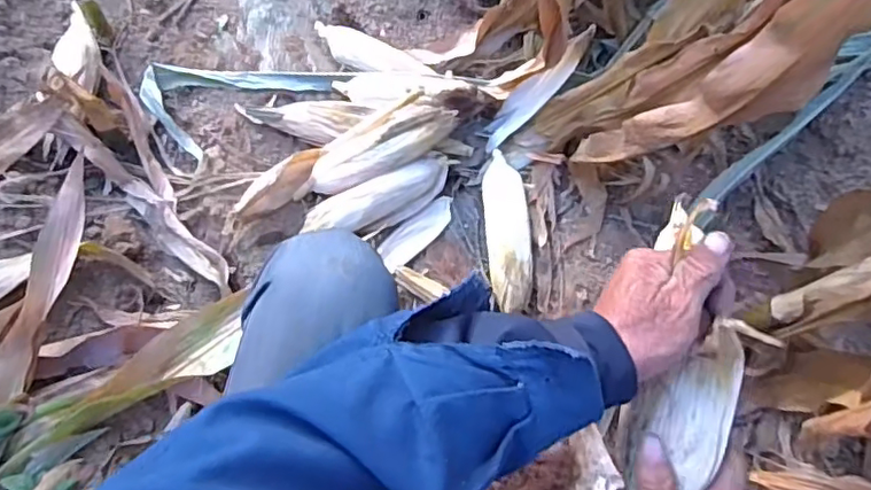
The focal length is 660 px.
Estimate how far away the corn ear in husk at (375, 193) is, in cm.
100.3
